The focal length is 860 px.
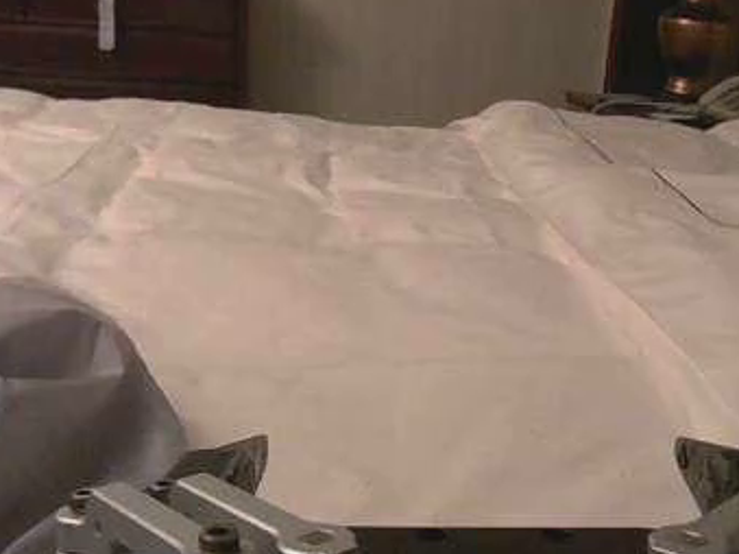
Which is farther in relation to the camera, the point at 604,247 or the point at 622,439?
the point at 604,247

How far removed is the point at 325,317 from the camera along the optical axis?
774 mm

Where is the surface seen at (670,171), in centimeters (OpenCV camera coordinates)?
(41.8, -14.7, 115.4)

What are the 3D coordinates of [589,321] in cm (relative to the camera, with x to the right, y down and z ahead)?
(20.4, 4.1, 77.7)

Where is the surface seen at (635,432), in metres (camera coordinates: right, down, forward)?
(0.184, 0.108, 0.581)

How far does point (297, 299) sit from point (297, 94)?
10.150 ft

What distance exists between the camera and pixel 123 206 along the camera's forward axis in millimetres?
1061

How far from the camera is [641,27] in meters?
3.577

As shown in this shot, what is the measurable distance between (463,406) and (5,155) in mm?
937

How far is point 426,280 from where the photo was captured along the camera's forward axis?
861mm

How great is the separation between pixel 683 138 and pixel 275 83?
2494 mm

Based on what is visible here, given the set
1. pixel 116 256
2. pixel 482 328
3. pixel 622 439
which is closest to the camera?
pixel 622 439

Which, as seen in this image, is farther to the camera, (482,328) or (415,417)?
(482,328)

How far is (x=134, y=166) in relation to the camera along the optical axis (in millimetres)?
1286

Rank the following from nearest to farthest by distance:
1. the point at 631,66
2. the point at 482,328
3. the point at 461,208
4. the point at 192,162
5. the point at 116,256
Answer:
the point at 482,328, the point at 116,256, the point at 461,208, the point at 192,162, the point at 631,66

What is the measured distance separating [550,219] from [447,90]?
2874mm

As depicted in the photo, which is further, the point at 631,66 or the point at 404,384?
the point at 631,66

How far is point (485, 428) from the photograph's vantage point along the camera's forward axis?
0.590 meters

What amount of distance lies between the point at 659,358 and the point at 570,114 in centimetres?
106.8

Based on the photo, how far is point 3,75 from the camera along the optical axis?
3.153 meters

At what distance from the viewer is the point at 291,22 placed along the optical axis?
3.676 m

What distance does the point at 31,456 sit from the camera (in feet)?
1.357

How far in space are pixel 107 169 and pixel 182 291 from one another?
0.502m
